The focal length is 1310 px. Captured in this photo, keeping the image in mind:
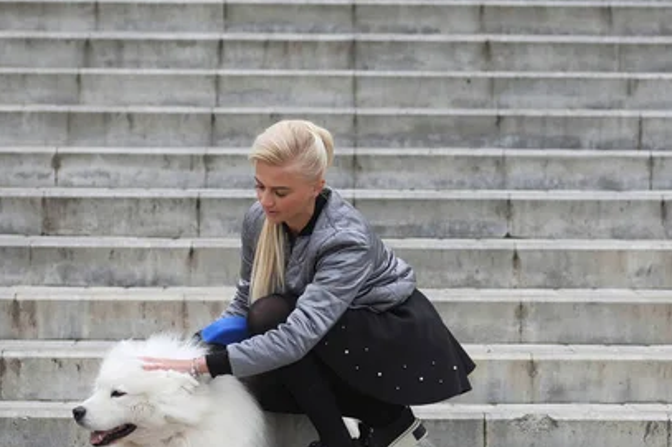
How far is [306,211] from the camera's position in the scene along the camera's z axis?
507 centimetres

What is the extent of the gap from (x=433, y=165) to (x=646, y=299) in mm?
1714

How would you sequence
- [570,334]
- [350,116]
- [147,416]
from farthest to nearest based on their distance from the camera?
1. [350,116]
2. [570,334]
3. [147,416]

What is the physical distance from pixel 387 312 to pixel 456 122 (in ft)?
9.93

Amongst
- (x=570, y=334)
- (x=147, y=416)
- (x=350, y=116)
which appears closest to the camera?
(x=147, y=416)

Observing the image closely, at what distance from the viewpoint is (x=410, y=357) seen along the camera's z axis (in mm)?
5117

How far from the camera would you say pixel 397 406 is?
5274mm

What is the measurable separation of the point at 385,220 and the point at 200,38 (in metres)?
2.17

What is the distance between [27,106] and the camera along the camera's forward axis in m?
8.20

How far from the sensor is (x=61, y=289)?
671cm

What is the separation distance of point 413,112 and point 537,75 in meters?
0.90

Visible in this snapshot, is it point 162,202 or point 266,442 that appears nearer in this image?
point 266,442

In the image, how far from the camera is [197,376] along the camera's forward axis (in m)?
4.94

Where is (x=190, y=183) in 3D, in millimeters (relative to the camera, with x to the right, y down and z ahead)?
(-841, -230, 7623)

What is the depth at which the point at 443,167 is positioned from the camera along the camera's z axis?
7.59 metres

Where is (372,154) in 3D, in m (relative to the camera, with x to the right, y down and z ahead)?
(0.21, -0.40, 7.63)

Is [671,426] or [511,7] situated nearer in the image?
[671,426]

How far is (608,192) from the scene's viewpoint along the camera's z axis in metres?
7.45

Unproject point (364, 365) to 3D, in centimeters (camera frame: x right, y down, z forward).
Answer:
(11, 55, 508)

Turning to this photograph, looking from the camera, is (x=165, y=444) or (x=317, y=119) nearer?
(x=165, y=444)

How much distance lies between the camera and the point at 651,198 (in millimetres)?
7135

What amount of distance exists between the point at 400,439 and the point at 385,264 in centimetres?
71

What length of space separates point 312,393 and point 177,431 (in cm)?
54
